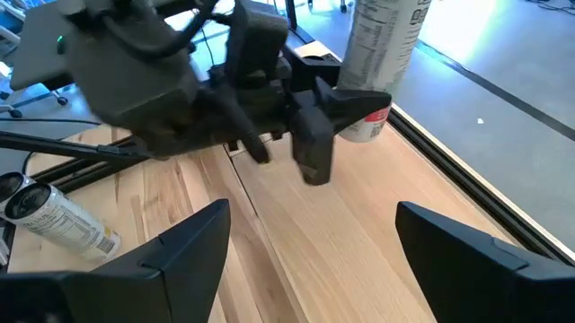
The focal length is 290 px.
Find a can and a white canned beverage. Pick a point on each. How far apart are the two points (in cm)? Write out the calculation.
Can: pixel (42, 211), depth ≈ 36.1 cm
White canned beverage: pixel (14, 180), depth ≈ 39.7 cm
Offset in the image plane ≈ 7.7 cm
Depth offset = 39.7 - 36.1 = 3.6 cm
Total distance = sqrt(offset in the image plane^2 + depth offset^2) = sqrt(7.7^2 + 3.6^2) = 8.5 cm
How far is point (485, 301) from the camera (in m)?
0.065
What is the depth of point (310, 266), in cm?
27.5
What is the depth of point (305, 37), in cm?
247.8
